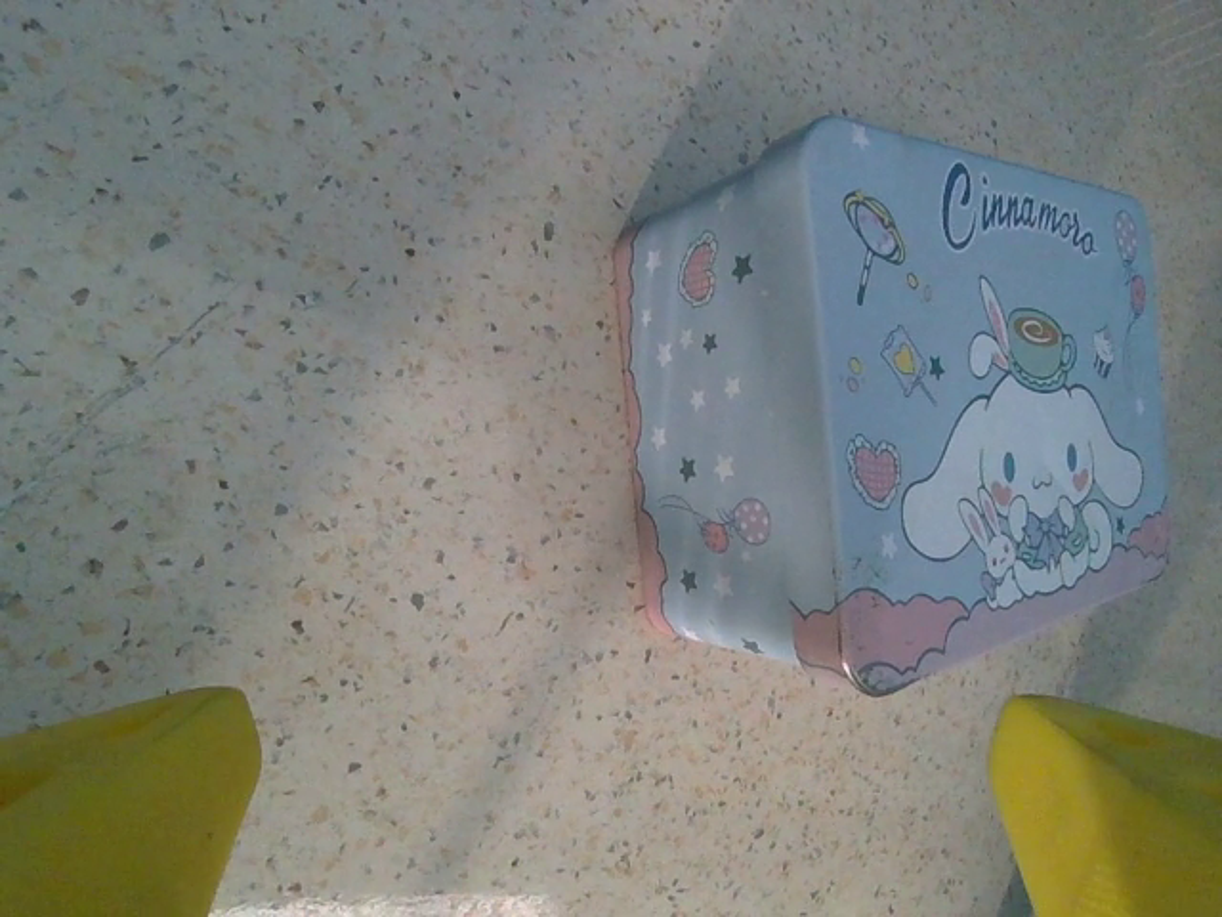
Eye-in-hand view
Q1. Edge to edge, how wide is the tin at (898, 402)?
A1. 12.7 centimeters

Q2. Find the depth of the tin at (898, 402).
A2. 17.0 centimeters

